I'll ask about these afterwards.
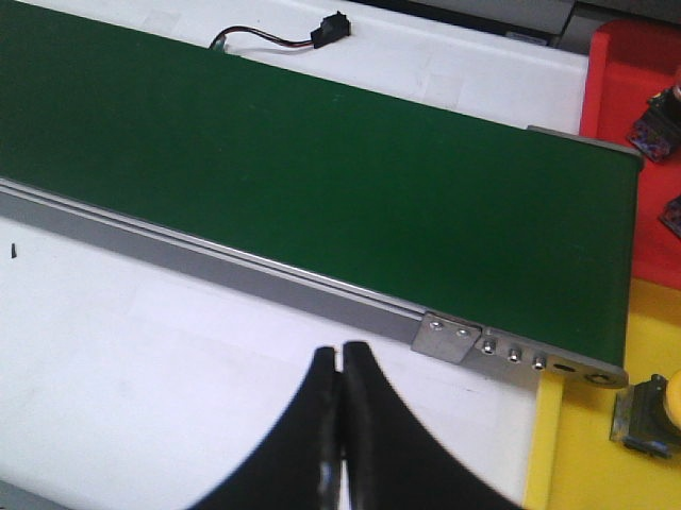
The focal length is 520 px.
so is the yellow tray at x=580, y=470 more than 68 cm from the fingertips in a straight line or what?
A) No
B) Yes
A
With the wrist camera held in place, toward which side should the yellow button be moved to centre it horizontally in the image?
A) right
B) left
B
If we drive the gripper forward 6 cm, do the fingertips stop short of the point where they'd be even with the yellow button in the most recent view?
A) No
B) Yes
B
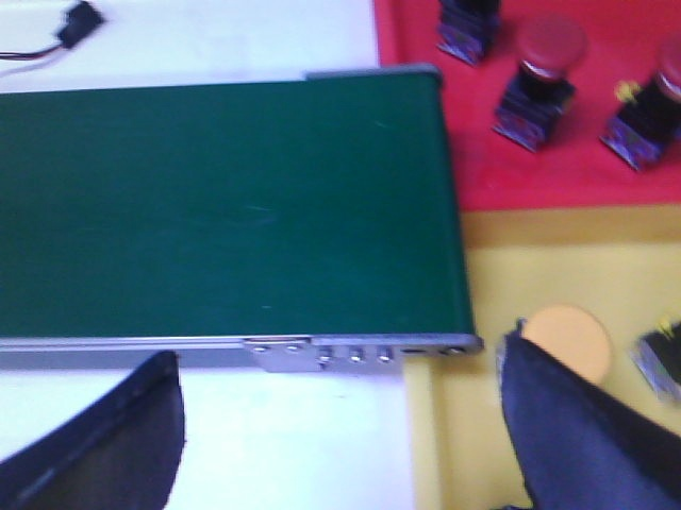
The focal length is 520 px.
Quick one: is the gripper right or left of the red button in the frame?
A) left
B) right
A
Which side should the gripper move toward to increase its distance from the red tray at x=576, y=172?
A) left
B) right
A
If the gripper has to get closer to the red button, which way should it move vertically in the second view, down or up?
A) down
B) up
B
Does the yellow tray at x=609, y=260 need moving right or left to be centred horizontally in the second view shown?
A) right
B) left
B
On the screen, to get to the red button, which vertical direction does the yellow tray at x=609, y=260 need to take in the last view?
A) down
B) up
B
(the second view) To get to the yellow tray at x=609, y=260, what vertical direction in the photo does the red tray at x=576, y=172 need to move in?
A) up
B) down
B
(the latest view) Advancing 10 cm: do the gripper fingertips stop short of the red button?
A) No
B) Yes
B
